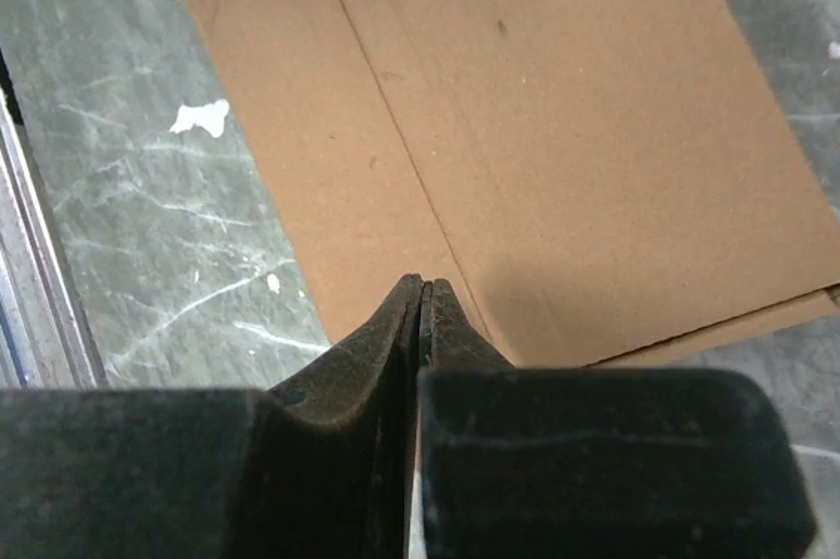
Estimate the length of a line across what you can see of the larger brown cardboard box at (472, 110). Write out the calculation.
Real size ≈ 13.6 cm
Edge pixels: (273, 197), (723, 1)
Apparent size = √((723 - 273)² + (197 - 1)²) = 491 px
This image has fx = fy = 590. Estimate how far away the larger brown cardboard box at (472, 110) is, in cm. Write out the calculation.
Distance from the camera = focal length × real size / apparent size = 590 × 13.6 / 491 = 16.3 cm
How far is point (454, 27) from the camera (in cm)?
15.8
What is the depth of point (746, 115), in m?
0.133
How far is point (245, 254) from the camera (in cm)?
26.8
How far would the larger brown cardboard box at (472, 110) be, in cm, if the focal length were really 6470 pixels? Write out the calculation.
Distance from the camera = focal length × real size / apparent size = 6470 × 13.6 / 491 = 179.2 cm
